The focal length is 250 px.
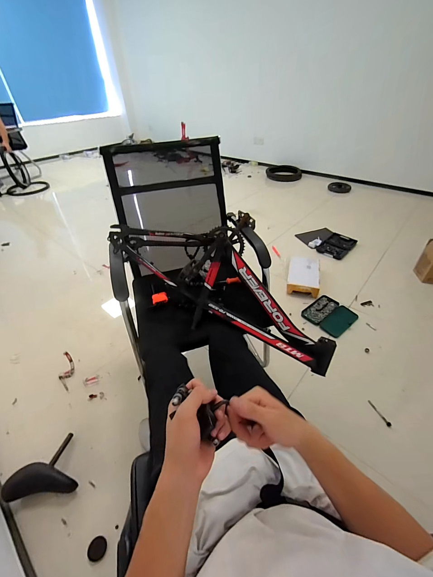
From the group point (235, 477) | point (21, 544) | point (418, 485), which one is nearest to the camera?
point (235, 477)

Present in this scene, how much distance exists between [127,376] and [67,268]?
3.951 feet

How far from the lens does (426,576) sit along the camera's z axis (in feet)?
0.757

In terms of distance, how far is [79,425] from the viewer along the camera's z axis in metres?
1.062

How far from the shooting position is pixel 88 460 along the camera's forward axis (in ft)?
3.147

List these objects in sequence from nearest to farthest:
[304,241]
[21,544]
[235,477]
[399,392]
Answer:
[235,477], [21,544], [399,392], [304,241]

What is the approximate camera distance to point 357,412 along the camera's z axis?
1065mm

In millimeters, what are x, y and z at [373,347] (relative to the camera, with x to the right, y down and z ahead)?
(819, 306, 1320)

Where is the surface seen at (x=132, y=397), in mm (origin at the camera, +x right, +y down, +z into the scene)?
(-375, 491, 1135)

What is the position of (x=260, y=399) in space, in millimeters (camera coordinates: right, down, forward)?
(61, 154, 351)

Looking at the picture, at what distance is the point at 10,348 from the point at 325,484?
5.350 feet

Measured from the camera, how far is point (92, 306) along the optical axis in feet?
5.139

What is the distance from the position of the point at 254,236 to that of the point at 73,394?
1075mm

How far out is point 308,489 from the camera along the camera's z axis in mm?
393

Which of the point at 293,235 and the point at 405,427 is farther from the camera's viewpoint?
the point at 293,235

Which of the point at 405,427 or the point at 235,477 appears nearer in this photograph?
the point at 235,477

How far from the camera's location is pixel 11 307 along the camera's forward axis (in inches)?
67.57

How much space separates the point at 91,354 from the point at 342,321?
1386 millimetres

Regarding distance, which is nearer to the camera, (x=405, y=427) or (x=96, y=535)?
(x=96, y=535)

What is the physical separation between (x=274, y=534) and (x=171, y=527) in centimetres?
13.0

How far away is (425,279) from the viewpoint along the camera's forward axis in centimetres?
165.8

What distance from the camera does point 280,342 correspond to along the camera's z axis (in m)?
0.841

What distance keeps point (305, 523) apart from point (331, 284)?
1547 millimetres
